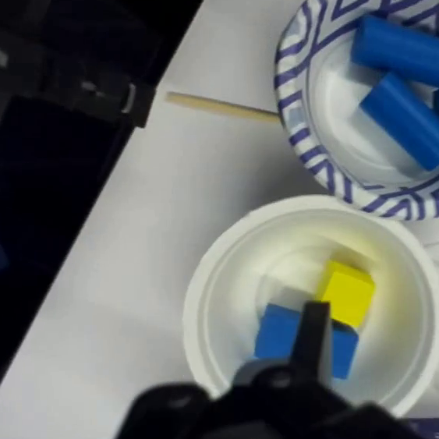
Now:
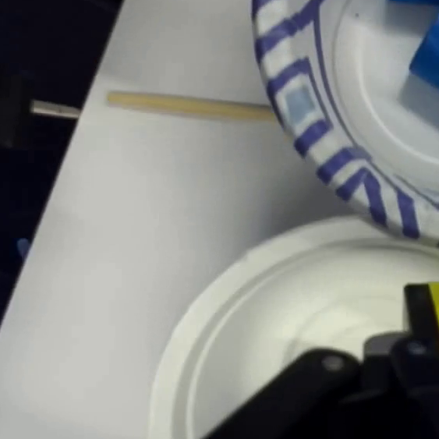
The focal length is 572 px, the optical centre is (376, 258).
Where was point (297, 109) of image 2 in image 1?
[293, 120]
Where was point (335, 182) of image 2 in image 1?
[309, 164]
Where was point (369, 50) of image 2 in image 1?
[336, 88]
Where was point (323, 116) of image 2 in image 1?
[306, 126]
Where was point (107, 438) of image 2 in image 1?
[132, 326]
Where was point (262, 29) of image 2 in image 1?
[280, 70]
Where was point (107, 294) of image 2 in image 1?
[144, 226]
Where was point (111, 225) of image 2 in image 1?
[152, 179]
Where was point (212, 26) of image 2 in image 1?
[234, 57]
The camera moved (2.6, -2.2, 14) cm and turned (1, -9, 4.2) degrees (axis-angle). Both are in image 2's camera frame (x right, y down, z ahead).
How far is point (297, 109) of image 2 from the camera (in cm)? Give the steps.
Same point in image 1: (293, 120)
Lens distortion: small
Corrected for the turn = (293, 120) rotated by (-1, 9, -4.2) degrees = (374, 135)
Shift in x = 374 - 297 = 77 px
Pixels from centre = 374 - 376 = -2 px
Depth = (focal length * move right - pixels from centre * move ahead) / shift = (572 * 2.6 - (-2) * 14) / 77 = (1487.2 - (-28)) / 77 = 1515.2 / 77 = 19.7 cm
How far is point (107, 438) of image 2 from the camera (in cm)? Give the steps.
Same point in image 1: (132, 326)
Lens distortion: small
Corrected for the turn = (132, 326) rotated by (-1, 9, -4.2) degrees = (237, 346)
Shift in x = 237 - 107 = 130 px
Pixels from centre = 237 - 376 = -139 px
Depth = (focal length * move right - pixels from centre * move ahead) / shift = (572 * 2.6 - (-139) * 14) / 130 = (1487.2 - (-1946)) / 130 = 3433.2 / 130 = 26.4 cm
